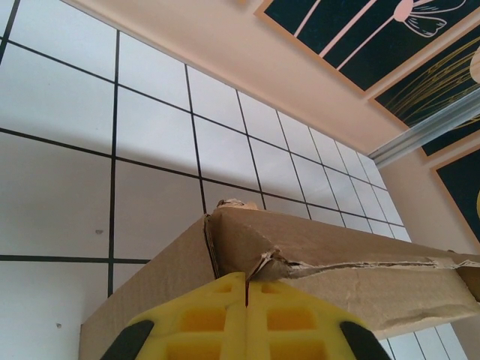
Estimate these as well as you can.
Is the target, the box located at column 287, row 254, left or right of where the fingers are? right
In the wrist cam, what up/down offset separates the end effector's pointing axis from the box? [inches] Use signs: + is up. 0.6
